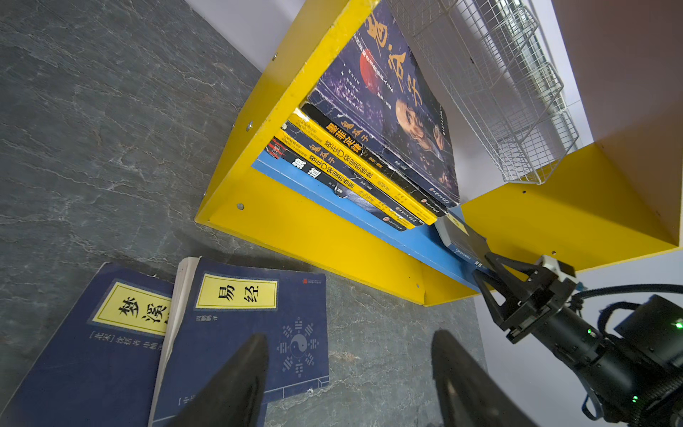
With respect to the yellow title label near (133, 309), the cover near (373, 95) is positioned to the right in the frame.
Left/right direction to push the thin yellow book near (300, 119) to the yellow title label: left.
